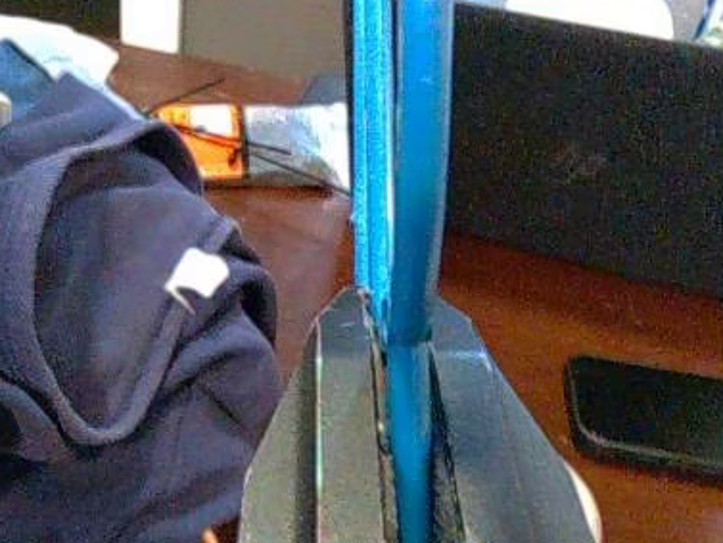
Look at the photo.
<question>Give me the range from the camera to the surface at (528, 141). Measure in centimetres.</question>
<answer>Estimated at 41.8cm.</answer>
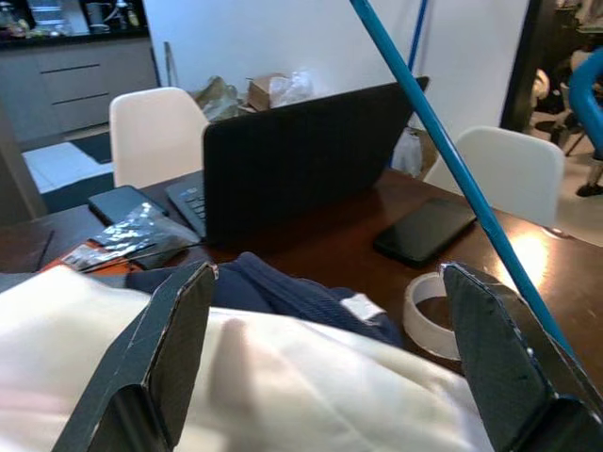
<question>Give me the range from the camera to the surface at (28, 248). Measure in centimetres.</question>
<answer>Estimated at 47.0cm.</answer>
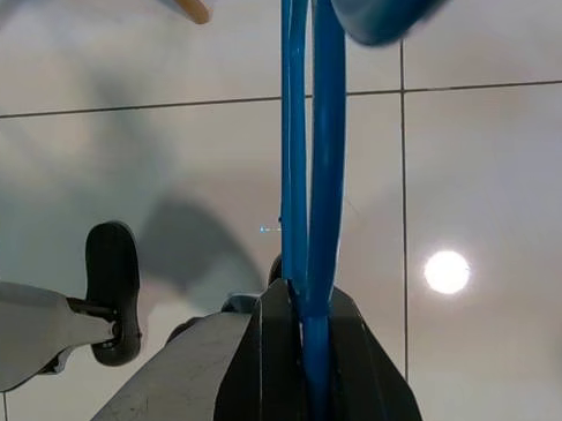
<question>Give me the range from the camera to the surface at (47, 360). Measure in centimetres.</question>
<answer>Estimated at 42.8cm.</answer>
